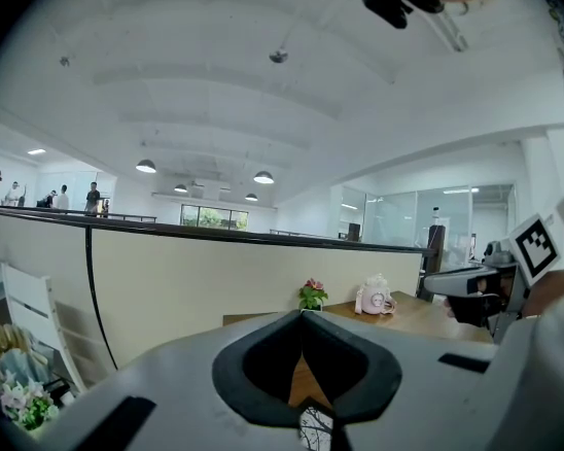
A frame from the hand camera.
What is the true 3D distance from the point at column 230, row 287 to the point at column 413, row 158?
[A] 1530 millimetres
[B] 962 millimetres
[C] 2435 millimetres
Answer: C
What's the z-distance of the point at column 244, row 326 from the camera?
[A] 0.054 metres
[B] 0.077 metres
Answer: B
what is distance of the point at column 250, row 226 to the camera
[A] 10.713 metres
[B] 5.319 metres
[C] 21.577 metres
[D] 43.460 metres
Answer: B
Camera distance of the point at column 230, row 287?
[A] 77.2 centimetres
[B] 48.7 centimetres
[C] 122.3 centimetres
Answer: B
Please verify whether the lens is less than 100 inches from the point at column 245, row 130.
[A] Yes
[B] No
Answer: B
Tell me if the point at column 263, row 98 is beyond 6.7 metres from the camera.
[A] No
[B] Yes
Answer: A
